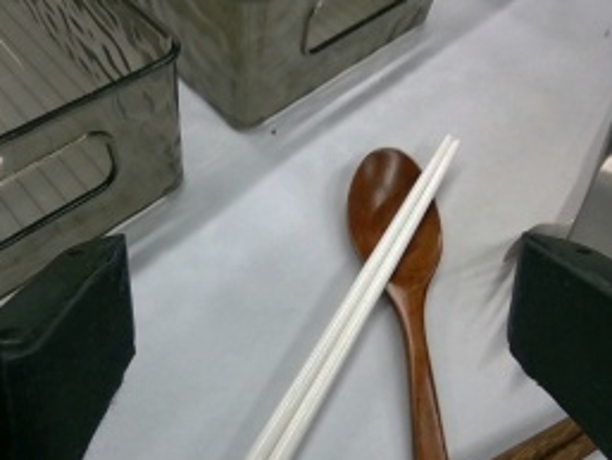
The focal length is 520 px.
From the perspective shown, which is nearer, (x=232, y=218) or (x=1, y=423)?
(x=1, y=423)

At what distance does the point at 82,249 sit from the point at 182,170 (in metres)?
0.142

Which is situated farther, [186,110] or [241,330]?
[186,110]

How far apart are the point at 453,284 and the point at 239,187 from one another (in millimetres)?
105

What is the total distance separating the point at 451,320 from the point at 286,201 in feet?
0.291

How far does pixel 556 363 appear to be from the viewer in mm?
87

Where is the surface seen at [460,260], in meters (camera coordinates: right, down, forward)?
(0.069, 0.014, 0.236)

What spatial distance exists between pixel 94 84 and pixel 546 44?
26.7 centimetres

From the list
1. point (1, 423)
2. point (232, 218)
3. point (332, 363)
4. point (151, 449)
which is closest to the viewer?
point (1, 423)

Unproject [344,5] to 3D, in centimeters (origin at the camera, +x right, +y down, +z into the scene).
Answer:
(2.3, -13.5, 31.2)

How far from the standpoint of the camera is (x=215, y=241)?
224 millimetres

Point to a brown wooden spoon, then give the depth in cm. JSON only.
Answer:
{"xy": [417, 263], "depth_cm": 22.0}

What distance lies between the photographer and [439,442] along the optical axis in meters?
0.188

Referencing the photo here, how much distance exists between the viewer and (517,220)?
25.1 cm

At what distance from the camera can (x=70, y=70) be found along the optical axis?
25.8 cm

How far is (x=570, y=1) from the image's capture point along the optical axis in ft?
1.144

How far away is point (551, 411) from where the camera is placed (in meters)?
0.207

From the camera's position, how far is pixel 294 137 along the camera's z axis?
10.19 inches
